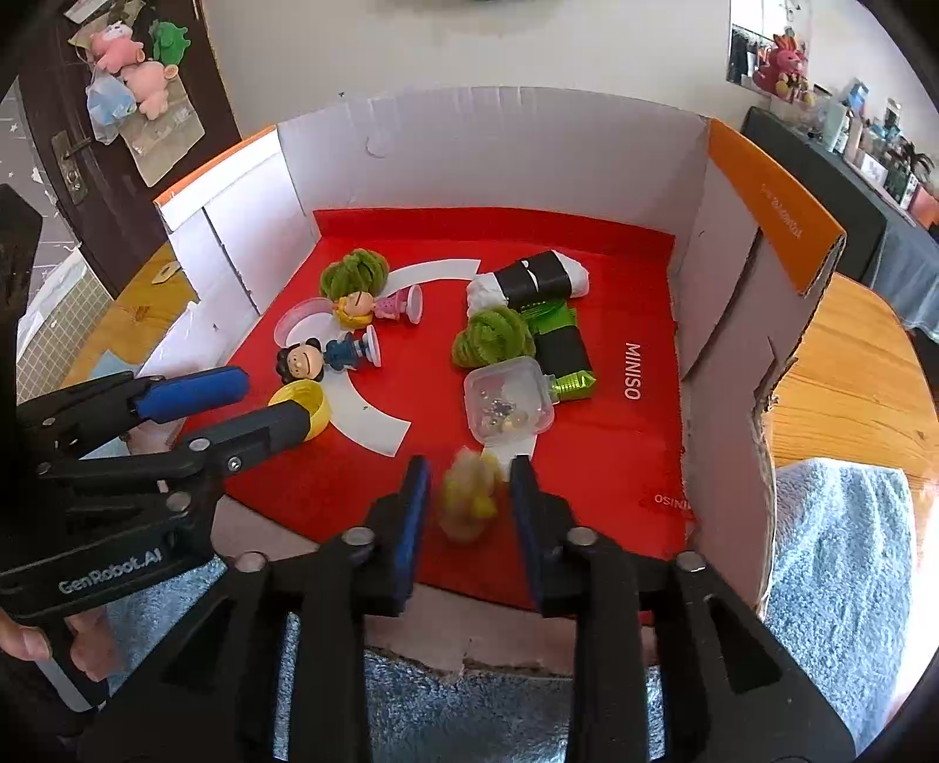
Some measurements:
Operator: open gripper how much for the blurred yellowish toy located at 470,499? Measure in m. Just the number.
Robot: 0.021
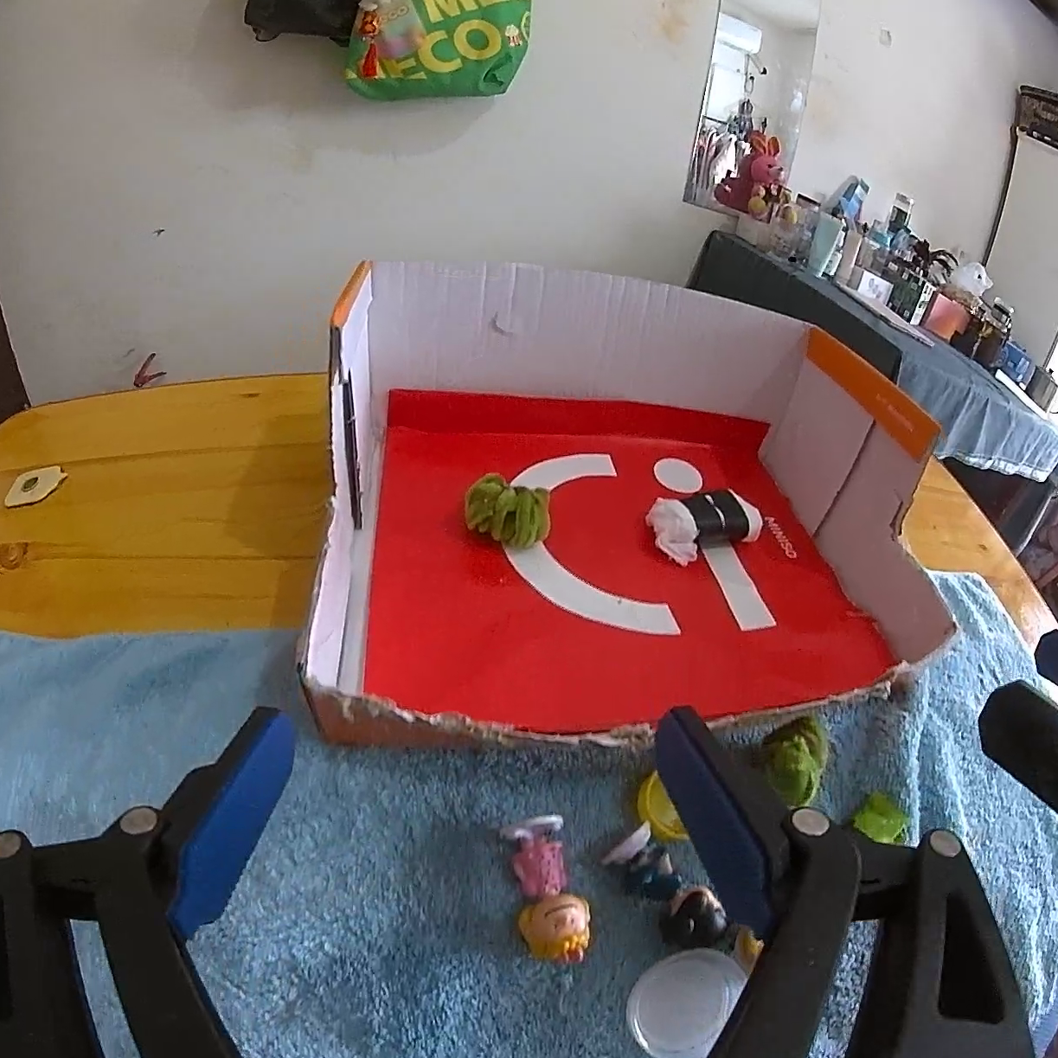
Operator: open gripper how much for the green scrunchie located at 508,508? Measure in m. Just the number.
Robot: 0.028
